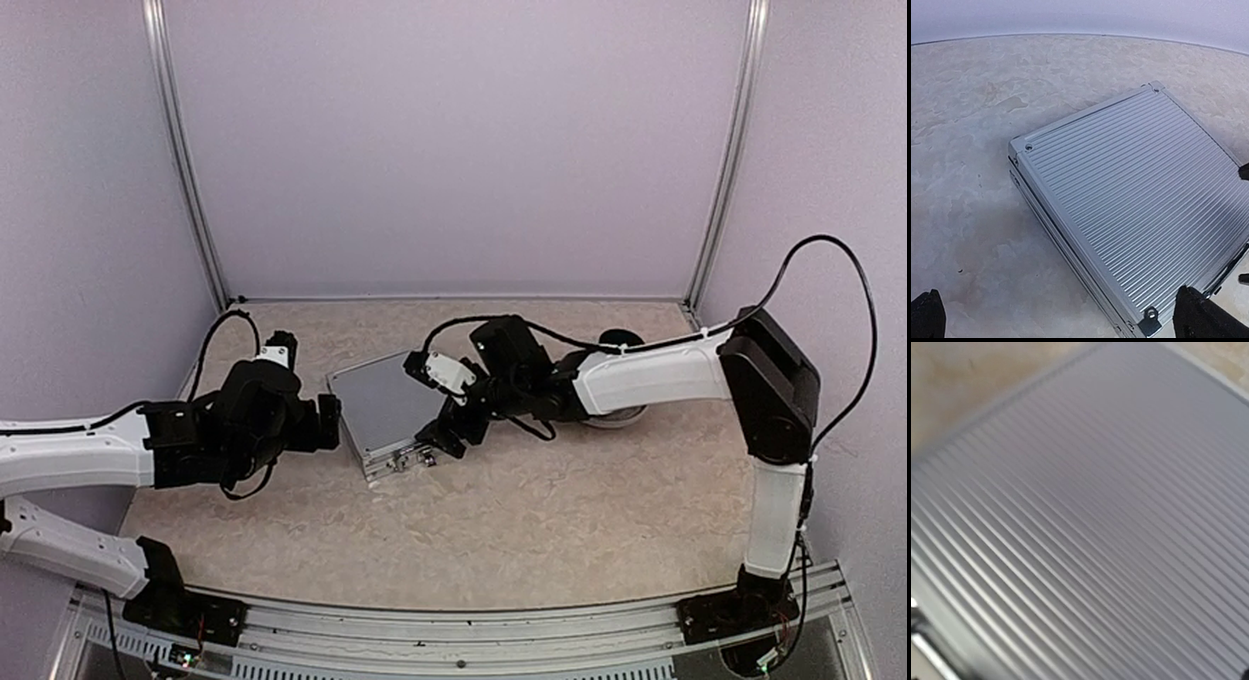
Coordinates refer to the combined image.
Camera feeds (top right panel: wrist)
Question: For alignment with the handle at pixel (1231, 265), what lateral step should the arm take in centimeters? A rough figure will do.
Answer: right 16 cm

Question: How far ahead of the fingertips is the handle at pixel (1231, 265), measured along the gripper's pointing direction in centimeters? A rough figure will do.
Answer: 8 cm

